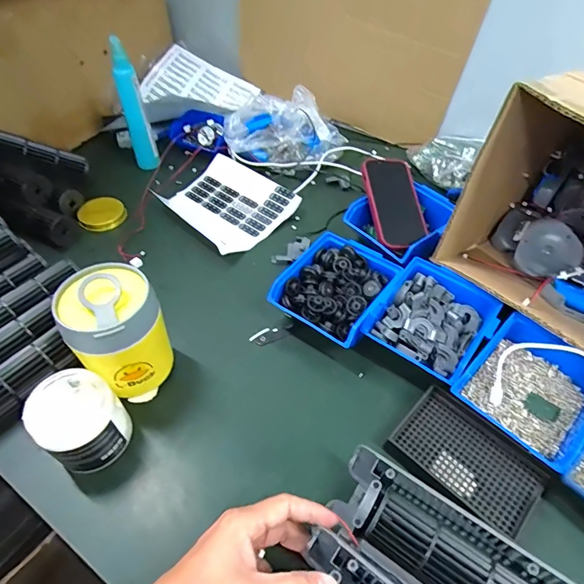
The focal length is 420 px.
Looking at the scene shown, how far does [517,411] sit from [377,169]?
388mm

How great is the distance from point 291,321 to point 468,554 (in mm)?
309

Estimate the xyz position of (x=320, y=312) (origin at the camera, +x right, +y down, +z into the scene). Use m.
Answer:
(0.034, 0.024, 0.502)

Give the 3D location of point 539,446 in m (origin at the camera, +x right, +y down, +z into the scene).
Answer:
(0.246, 0.153, 0.414)

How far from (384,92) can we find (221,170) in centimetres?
33.1

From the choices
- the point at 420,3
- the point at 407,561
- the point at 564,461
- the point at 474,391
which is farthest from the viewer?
the point at 420,3

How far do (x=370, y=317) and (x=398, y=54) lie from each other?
1.624 feet

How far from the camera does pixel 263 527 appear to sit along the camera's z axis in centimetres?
32.8

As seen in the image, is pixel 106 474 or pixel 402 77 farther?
pixel 402 77

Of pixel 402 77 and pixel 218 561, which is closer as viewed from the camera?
pixel 218 561

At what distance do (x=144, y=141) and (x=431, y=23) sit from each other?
21.03 inches

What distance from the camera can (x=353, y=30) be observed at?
66.8cm

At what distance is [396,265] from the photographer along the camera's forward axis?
1.733 ft

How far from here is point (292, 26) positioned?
2.097 ft

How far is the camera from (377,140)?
2.792 feet

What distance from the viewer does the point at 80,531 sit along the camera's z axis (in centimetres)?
39.0

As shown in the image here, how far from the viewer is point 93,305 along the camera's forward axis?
1.295 ft

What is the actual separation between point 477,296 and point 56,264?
1.763ft

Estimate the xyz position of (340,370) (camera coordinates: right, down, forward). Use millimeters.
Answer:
(58, 95, 500)

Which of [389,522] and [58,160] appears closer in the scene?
[389,522]

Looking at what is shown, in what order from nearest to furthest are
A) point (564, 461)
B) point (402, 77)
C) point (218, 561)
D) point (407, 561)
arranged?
point (218, 561) → point (407, 561) → point (564, 461) → point (402, 77)

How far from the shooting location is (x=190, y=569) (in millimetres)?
295

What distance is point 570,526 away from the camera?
38.9cm
